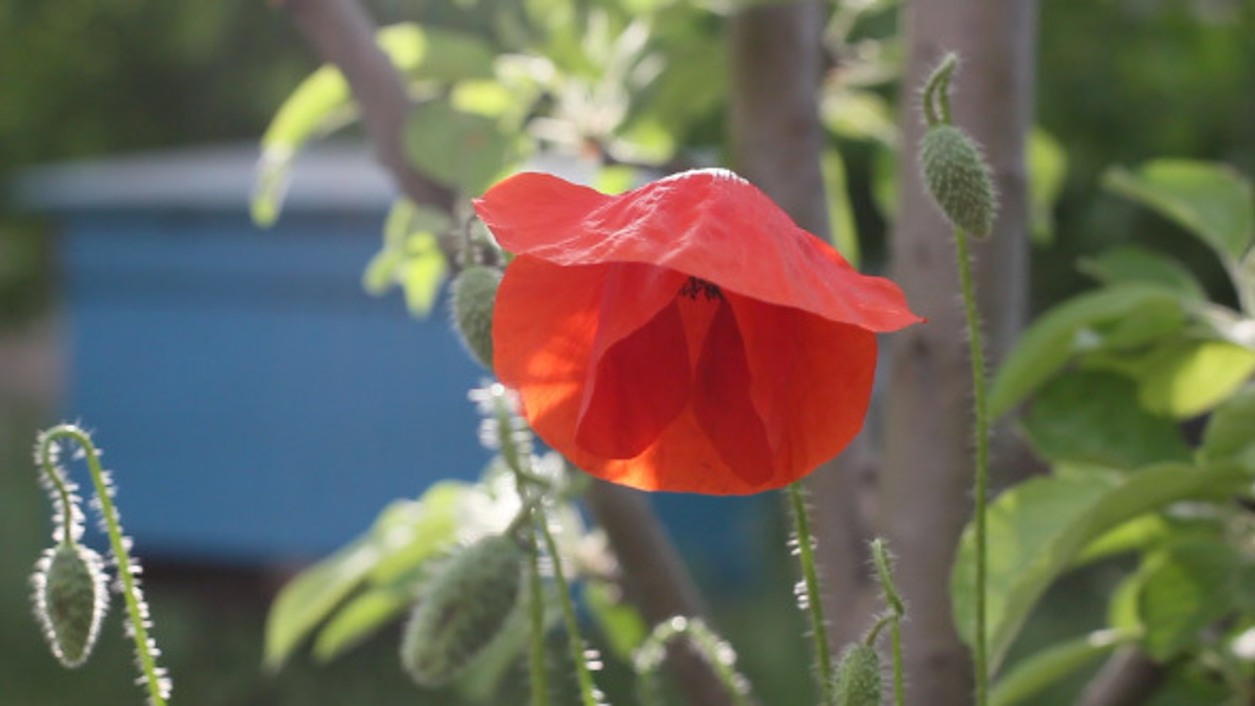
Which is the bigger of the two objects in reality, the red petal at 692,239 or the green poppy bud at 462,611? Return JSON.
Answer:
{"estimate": "red petal"}
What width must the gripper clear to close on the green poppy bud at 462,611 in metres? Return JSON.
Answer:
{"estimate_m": 0.015}
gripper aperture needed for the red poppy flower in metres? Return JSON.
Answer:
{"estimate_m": 0.068}
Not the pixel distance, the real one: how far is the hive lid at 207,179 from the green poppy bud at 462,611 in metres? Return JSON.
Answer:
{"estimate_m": 1.427}
